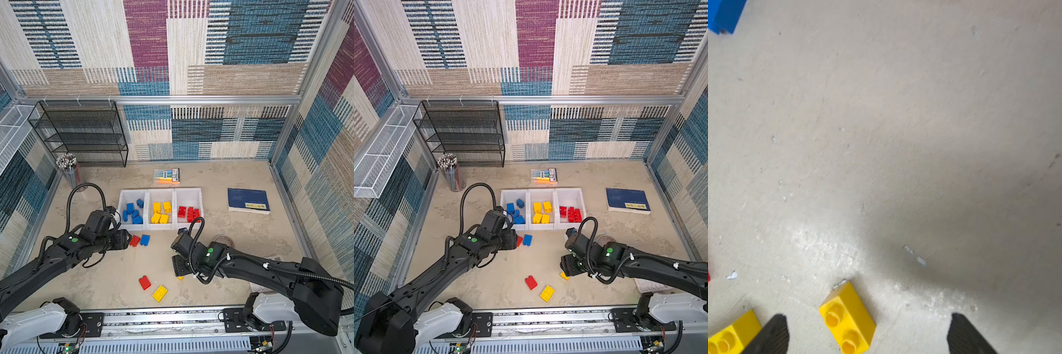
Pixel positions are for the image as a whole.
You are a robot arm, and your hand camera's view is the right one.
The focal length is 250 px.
> What about the small yellow brick at [848, 324], within 11cm of the jaw tips? True or false?
true
